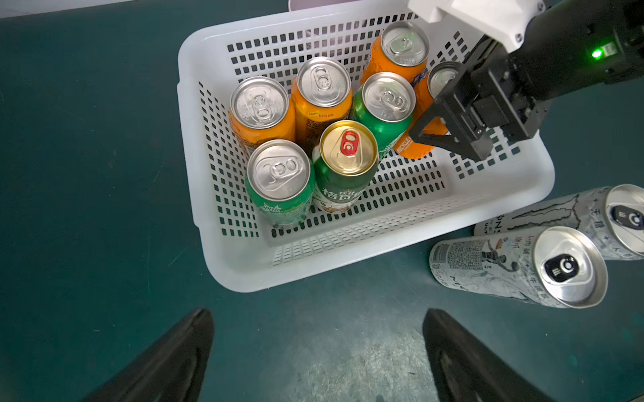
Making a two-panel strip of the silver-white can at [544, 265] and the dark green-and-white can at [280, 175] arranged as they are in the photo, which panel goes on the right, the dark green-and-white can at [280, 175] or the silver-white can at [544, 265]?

The silver-white can

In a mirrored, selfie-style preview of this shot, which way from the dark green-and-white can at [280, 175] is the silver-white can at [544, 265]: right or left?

Left

